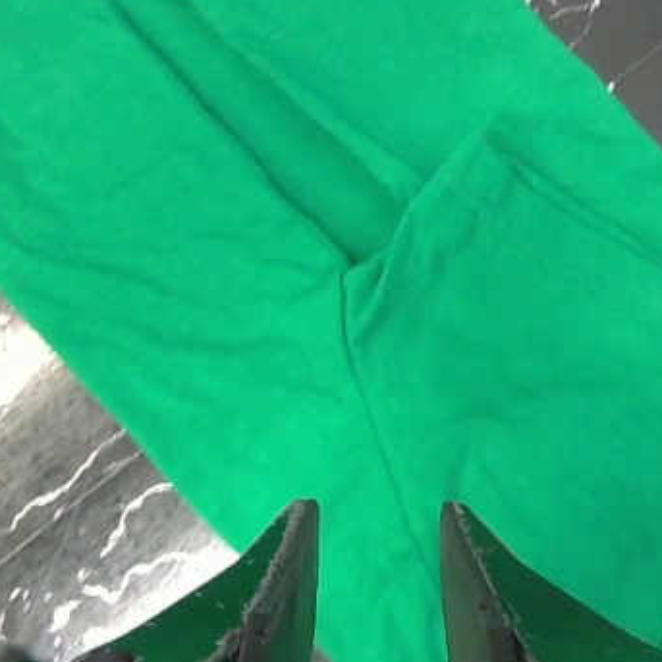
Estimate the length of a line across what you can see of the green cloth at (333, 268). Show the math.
Physical size ≈ 22.7 cm
Opposite edges: (139, 440), (574, 58)
Apparent size = √((574 - 139)² + (440 - 58)²) = 579 px
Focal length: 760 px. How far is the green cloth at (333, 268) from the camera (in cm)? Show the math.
Depth = focal length × physical size / apparent size = 760 × 22.7 / 579 = 29.8 cm
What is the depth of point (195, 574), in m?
0.294
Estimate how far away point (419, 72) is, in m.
0.294
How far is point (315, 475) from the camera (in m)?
0.292
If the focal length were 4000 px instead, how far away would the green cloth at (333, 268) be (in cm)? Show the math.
Depth = focal length × physical size / apparent size = 4000 × 22.7 / 579 = 156.8 cm
